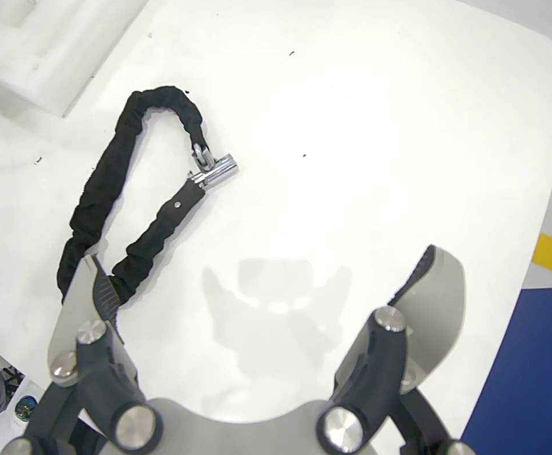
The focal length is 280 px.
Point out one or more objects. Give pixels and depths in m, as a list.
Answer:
- cylinder (216,169): 0.275 m

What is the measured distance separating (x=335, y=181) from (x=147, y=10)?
335mm

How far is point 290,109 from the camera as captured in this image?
0.307 meters

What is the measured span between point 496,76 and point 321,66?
0.192m

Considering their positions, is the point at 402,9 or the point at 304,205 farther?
the point at 402,9

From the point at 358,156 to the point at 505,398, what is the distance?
270mm

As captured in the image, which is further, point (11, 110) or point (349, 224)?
point (11, 110)

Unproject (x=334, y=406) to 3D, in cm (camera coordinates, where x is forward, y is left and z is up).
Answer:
(6.0, -1.3, -4.0)

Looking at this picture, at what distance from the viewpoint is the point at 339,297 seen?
26.1 centimetres

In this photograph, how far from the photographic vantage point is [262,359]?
0.820ft

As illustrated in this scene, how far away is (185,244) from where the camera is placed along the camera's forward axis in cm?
27.6

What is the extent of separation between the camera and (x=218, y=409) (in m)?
0.241

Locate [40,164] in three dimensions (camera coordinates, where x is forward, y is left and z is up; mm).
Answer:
(303, 282, 77)

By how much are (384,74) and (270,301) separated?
274mm

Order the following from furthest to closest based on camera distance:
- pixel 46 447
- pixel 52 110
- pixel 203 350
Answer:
pixel 52 110 > pixel 203 350 > pixel 46 447

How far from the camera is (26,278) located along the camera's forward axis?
10.69 inches

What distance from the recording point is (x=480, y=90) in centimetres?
30.6

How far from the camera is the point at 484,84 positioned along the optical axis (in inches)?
12.09
